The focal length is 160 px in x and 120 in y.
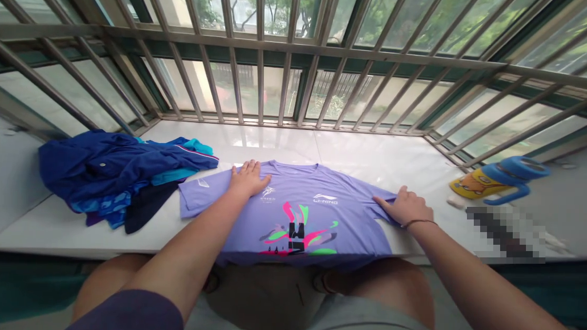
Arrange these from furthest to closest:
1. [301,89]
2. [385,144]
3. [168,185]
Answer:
[385,144] > [301,89] > [168,185]

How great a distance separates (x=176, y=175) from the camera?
1.698 ft

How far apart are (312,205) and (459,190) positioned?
0.557 m

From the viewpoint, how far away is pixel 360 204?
21.59 inches

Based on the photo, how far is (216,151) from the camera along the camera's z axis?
102.6cm

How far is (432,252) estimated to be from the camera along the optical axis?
1.276 ft

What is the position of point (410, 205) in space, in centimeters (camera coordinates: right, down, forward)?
(33.4, 15.2, 50.7)

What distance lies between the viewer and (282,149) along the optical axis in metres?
1.064

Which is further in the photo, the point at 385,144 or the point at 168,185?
the point at 385,144

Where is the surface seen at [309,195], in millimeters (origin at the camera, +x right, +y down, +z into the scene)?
(50, 128, 555)

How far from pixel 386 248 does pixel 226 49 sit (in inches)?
37.21

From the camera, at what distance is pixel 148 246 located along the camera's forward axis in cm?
40.2

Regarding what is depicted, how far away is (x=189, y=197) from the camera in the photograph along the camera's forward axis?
490mm

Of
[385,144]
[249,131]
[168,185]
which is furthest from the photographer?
[385,144]

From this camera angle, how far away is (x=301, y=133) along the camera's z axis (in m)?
0.936

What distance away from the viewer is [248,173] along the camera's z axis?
1.801ft

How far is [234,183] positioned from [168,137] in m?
0.673

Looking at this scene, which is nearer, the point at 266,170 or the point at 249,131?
the point at 266,170

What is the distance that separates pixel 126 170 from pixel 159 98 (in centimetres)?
57.3

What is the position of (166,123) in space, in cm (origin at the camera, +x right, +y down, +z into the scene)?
(-65.6, -27.9, 77.9)

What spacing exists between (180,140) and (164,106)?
0.318m

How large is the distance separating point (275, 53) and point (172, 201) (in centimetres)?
75.5

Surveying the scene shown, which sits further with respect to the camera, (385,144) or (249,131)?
(385,144)
